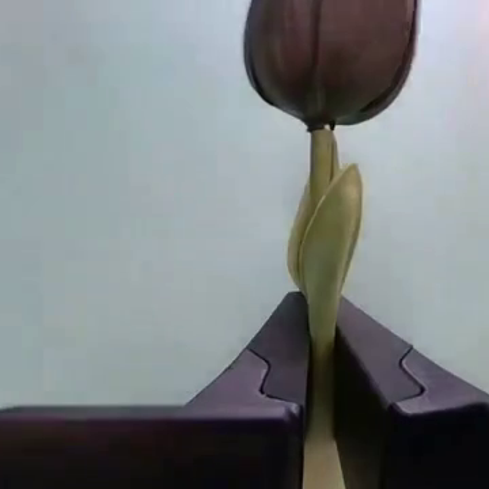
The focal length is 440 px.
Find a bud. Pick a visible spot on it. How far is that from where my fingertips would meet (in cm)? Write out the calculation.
Where the fingertips would meet: pixel (324, 317), depth ~ 10.9 cm
Bud: pixel (329, 48), depth ~ 7.8 cm
Ahead = object depth - fingertip depth = 7.8 - 10.9 = -3.1 cm
Right of the fingertips ~ -0.2 cm
Down from the fingertips ~ -5.3 cm
Straight-line distance = sqrt(ahead**2 + right**2 + down**2) = sqrt((-3.1)**2 + (-0.2)**2 + (-5.3)**2) = 6.1 cm
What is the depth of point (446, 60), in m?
0.22
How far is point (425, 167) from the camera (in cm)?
20.6
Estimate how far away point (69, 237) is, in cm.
18.8
